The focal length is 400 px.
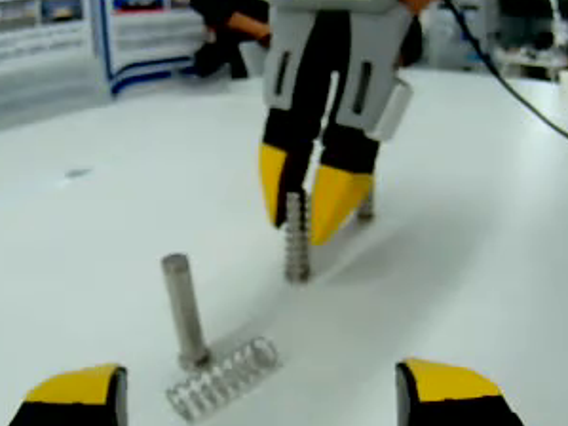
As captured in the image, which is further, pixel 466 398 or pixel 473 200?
pixel 473 200

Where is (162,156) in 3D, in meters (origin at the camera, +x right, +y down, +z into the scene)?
(-0.158, -0.072, 0.505)

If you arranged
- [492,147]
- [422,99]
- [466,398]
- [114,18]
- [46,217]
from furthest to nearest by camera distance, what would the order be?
[114,18] > [422,99] > [492,147] > [46,217] > [466,398]

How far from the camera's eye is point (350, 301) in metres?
0.223

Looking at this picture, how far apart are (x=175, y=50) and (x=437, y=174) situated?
2376mm

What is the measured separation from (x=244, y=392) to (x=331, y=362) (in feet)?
0.142

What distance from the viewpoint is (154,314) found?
214mm

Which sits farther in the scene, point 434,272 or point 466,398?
point 434,272

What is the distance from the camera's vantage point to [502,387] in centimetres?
15.2

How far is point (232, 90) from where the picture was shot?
1.092 metres

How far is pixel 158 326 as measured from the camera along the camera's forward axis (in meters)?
0.205

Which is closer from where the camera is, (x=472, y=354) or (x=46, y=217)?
(x=472, y=354)

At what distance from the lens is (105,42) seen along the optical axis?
200.8 cm

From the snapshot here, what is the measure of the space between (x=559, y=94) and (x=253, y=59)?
109.1 centimetres

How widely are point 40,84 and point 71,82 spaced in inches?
3.66

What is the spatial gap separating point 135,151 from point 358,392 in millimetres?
472

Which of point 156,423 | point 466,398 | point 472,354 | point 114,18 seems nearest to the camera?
point 466,398

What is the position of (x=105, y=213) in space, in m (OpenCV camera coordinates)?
(-0.161, 0.003, 0.340)

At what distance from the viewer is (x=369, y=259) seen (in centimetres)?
26.3

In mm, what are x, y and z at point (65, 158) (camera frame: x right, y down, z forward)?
(-315, -74, 518)

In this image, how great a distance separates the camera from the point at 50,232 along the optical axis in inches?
12.01

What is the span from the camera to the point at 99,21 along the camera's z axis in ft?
6.353

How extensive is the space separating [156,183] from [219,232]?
143mm
